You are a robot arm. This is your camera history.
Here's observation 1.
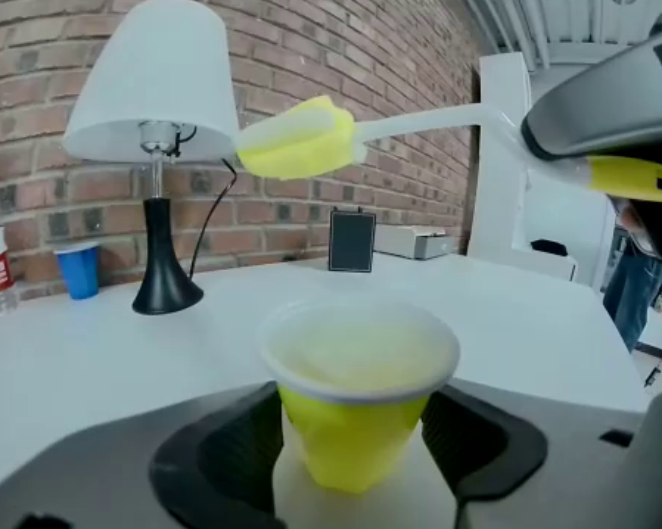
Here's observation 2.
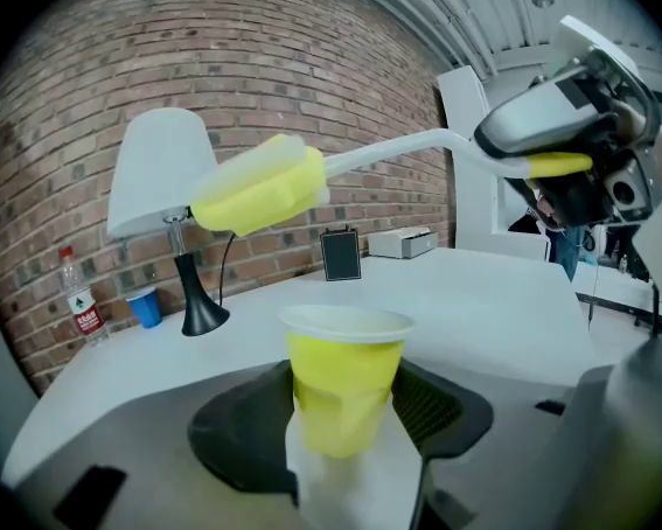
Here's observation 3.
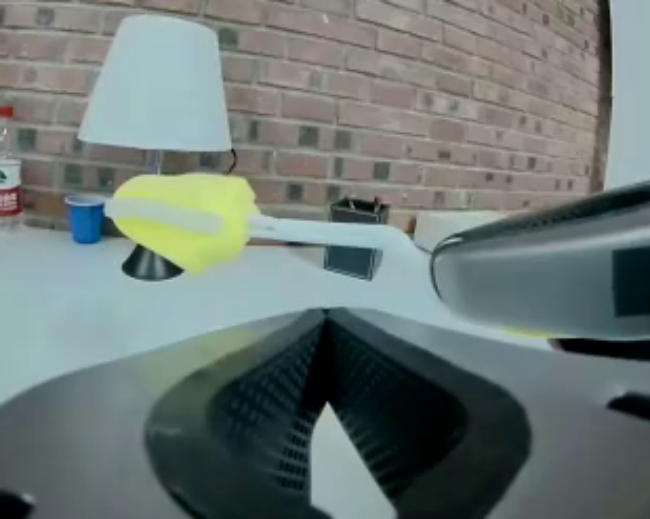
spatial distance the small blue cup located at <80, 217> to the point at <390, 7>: 75.4 centimeters
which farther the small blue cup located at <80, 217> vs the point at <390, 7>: the point at <390, 7>
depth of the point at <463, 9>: 59.5 centimeters
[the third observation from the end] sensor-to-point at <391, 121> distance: 10.4 centimeters
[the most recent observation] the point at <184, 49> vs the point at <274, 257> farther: the point at <274, 257>
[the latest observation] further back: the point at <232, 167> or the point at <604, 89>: the point at <604, 89>
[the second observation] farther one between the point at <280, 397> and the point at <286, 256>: the point at <286, 256>
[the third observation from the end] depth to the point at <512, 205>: 95.1 centimeters
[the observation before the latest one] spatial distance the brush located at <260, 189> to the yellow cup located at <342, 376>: 9.1 centimeters
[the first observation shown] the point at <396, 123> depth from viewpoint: 10.2 centimeters
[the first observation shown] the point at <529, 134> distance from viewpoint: 6.2 centimeters
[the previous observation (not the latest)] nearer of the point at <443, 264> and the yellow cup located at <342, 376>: the yellow cup located at <342, 376>
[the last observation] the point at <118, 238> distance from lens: 54.5 centimeters
